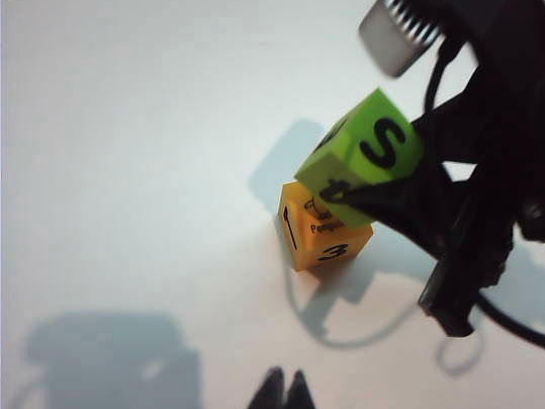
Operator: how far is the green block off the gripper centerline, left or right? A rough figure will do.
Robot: right by 3 centimeters
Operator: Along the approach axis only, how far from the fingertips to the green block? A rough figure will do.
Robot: 17 centimeters
